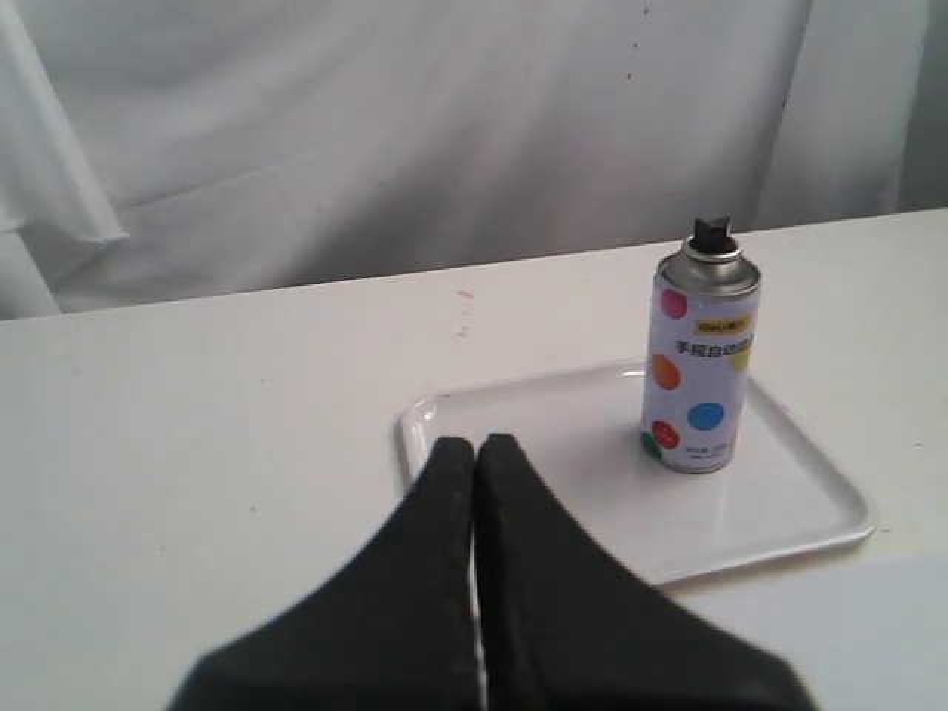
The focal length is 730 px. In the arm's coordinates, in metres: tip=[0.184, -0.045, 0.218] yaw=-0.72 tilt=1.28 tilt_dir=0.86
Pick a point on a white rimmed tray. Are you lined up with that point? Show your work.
White rimmed tray: pixel (784, 498)
Going straight down, the gripper lands: below the image
Gap right in the image ≈ 0.183 m
Gap up in the image ≈ 0.220 m
Image right, in the arm's axes = (cos(yaw), sin(yaw)) = (cos(-0.72), sin(-0.72)) = (0.752, -0.659)
Image up, in the arm's axes = (-sin(yaw), cos(yaw)) = (0.659, 0.752)
Move = gap right × image right + gap up × image up = 0.183 × (0.752, -0.659) + 0.220 × (0.659, 0.752) = (0.283, 0.045) m
Target = tip + move = (0.184, -0.045) + (0.283, 0.045) = (0.467, 0.000) m
Length of the move = √(0.283² + 0.045²) = 0.287 m
Lined up (within 0.02 m)? 0.287 ≥ 0.02, so no
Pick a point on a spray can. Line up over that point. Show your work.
Spray can: pixel (704, 371)
Going straight down, the gripper lands: below the image
Gap right in the image ≈ 0.131 m
Gap up in the image ≈ 0.254 m
Image right, in the arm's axes = (cos(yaw), sin(yaw)) = (cos(-0.72), sin(-0.72)) = (0.752, -0.659)
Image up, in the arm's axes = (-sin(yaw), cos(yaw)) = (0.659, 0.752)
Move = gap right × image right + gap up × image up = 0.131 × (0.752, -0.659) + 0.254 × (0.659, 0.752) = (0.266, 0.105) m
Target = tip + move = (0.184, -0.045) + (0.266, 0.105) = (0.450, 0.060) m
Length of the move = √(0.266² + 0.105²) = 0.286 m
Already lined up (within 0.02 m)? 0.286 ≥ 0.02, so no
